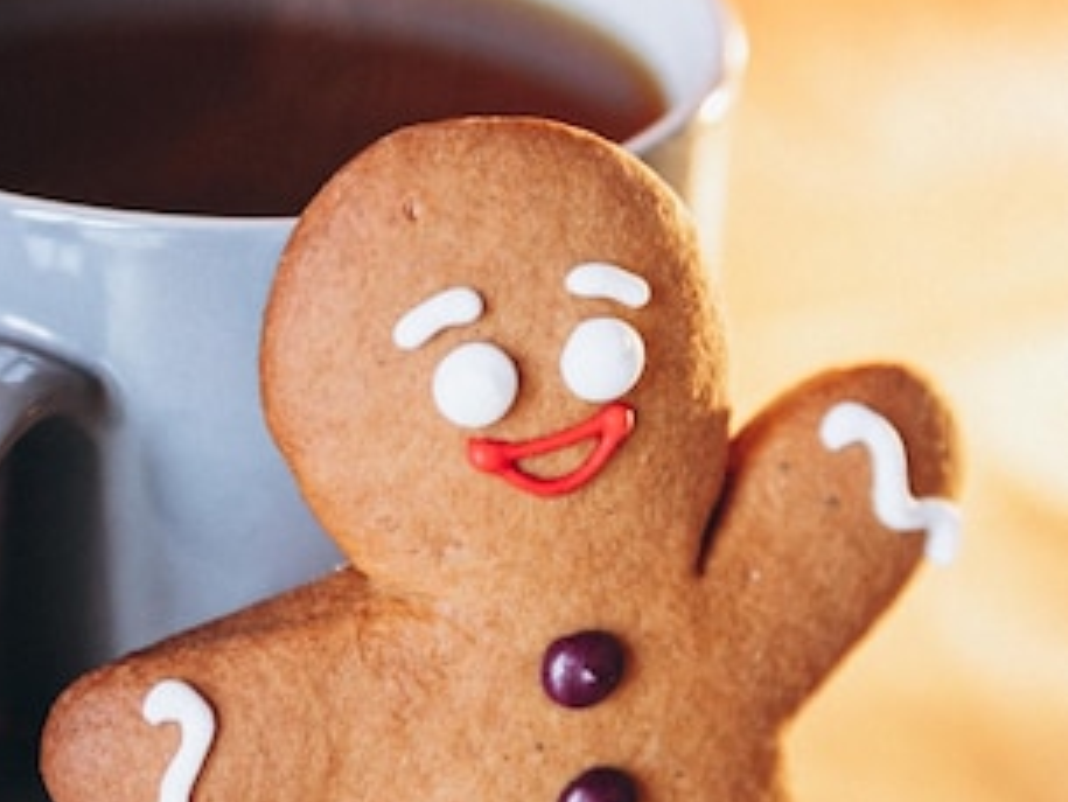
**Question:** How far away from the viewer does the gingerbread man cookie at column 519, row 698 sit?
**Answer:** 29.7 cm

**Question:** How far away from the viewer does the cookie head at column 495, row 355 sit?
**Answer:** 28.7 cm

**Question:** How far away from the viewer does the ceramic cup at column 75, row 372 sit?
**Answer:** 30.8 cm

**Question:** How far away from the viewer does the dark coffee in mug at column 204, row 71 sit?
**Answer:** 36.7 cm

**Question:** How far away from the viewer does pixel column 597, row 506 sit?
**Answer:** 29.4 cm

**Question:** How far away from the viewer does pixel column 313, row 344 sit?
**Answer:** 28.8 cm

